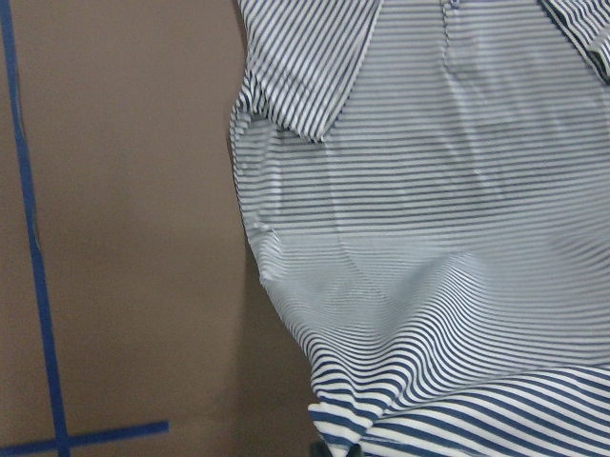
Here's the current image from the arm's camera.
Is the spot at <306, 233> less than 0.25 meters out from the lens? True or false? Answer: False.
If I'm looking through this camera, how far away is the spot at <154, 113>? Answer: Depth: 40.5 centimeters.
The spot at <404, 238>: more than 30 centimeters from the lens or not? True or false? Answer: True.
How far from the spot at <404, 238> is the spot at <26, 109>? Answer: Somewhere around 37.2 centimeters.
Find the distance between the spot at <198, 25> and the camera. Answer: Roughly 41.4 centimeters.
